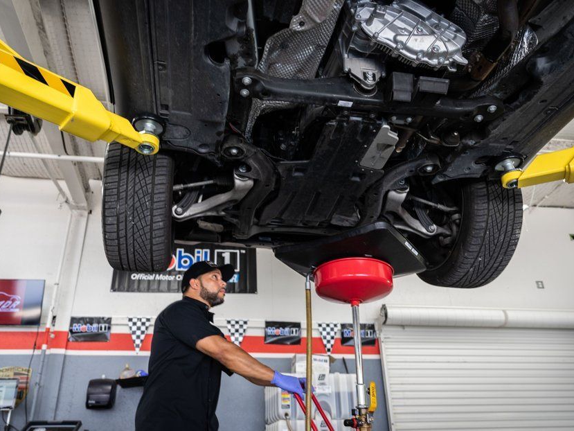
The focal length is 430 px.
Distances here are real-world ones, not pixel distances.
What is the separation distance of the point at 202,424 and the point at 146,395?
31cm

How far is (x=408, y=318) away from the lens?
15.3 ft

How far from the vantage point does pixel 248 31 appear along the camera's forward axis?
123 centimetres

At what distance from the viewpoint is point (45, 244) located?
4.48 m

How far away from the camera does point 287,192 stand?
77.7 inches

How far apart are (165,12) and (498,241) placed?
72.1 inches

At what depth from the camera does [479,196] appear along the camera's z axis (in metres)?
2.08

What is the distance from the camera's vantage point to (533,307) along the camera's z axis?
17.5ft

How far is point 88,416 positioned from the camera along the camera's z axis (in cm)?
386

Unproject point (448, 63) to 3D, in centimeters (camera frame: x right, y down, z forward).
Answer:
(49, -47, 134)

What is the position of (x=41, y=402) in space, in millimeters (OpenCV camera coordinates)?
(-2230, 1697, 3847)

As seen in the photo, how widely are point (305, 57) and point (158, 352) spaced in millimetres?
1519

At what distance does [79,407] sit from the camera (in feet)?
12.8

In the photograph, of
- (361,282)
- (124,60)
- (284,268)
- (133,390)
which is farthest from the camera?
(284,268)

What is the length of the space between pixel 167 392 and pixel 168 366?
0.40 feet

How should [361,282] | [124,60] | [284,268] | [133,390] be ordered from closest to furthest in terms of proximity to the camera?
[124,60], [361,282], [133,390], [284,268]

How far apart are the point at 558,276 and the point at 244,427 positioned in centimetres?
436

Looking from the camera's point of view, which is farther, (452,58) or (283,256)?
(283,256)

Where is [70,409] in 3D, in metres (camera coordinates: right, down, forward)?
(-1.98, 1.78, 3.87)

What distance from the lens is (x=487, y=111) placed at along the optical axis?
155cm

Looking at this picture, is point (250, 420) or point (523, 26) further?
point (250, 420)

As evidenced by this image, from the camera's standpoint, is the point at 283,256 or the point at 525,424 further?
the point at 525,424

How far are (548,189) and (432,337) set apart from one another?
2.64 metres
